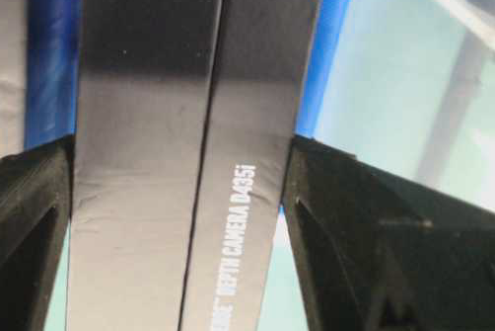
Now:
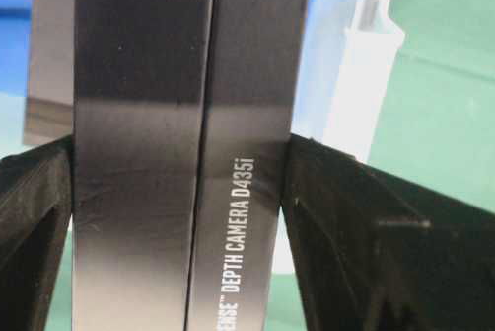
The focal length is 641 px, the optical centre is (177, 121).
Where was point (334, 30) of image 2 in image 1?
[421, 102]
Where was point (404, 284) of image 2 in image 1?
on the gripper
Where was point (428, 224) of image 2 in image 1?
on the gripper
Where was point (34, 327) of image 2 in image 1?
on the gripper
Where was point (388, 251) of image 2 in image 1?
on the gripper
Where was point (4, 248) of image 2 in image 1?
on the gripper
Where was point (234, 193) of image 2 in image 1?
moved
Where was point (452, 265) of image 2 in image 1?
on the gripper
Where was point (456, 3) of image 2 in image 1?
out of view
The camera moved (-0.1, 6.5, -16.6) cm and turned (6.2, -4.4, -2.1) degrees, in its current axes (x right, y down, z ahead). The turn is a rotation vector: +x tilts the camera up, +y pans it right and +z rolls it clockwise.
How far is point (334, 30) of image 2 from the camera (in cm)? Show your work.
In image 1: (421, 102)
Lens distortion: small
Without the rotation = (421, 102) rotated by (-6.2, 4.4, 2.1) degrees = (479, 182)
Parallax in y = 182 - 30 = 152 px
Pixels from centre = 182 - 121 = 61 px
Depth = (focal length · move down - pixels from centre · move ahead) / parallax = (641 · 6.5 - 61 · (-16.6)) / 152 = (4166.5 - (-1012.6)) / 152 = 5179.1 / 152 = 34.1 cm
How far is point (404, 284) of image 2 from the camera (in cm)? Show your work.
In image 1: it moves with the camera, so can't triangulate
Estimated depth ≈ 8.3 cm
